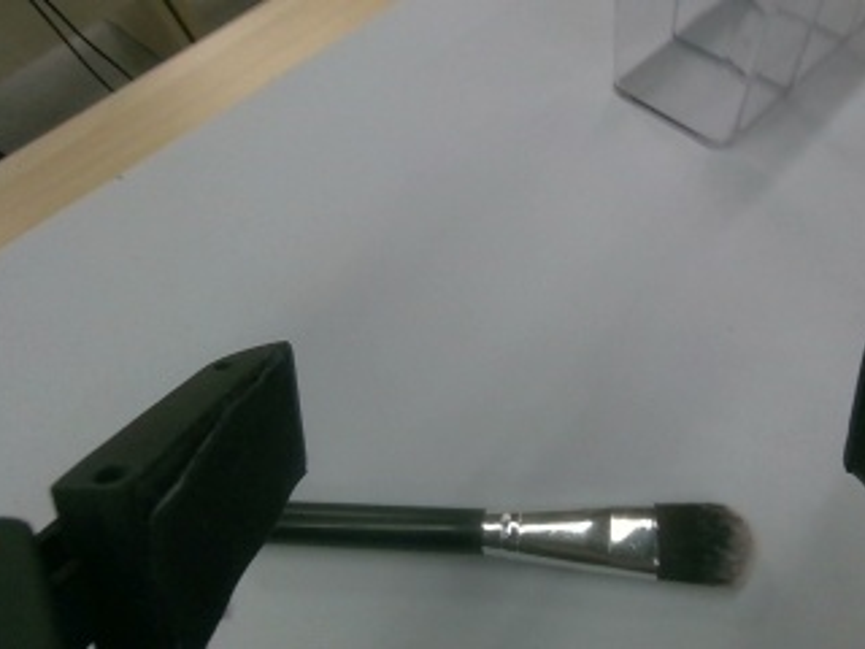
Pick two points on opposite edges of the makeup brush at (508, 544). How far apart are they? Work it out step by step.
Actual size ~ 12.2 cm
Edges: (312, 544), (750, 544)
Apparent size = 750 - 312 = 438 px
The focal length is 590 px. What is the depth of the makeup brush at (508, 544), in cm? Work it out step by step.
Depth = focal length * actual size / apparent size = 590 * 12.2 / 438 = 16.4 cm
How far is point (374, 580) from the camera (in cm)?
16.4
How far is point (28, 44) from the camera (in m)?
1.066
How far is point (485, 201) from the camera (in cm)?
22.5
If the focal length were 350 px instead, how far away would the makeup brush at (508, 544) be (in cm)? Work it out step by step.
Depth = focal length * actual size / apparent size = 350 * 12.2 / 438 = 9.7 cm
